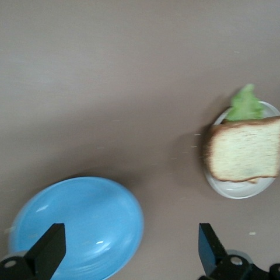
The estimated depth of the surface at x=131, y=250 from the camera is forty centimetres.
The segment joining the beige plate seen at x=232, y=190 and the sandwich seen at x=245, y=149 has a length of nine centimetres.
The depth of the beige plate seen at x=232, y=190 is forty-five centimetres.
From where the picture was taken, the sandwich seen at x=245, y=149 is about forty-two centimetres away.
The surface at x=104, y=108 is at a depth of thirty-six centimetres.
The camera is separated from the surface at x=8, y=70 by thirty-one centimetres.
The surface at x=129, y=213 has a depth from the camera of forty centimetres.
Of the surface at x=275, y=73 and the surface at x=61, y=101, the shallower in depth is the surface at x=61, y=101.
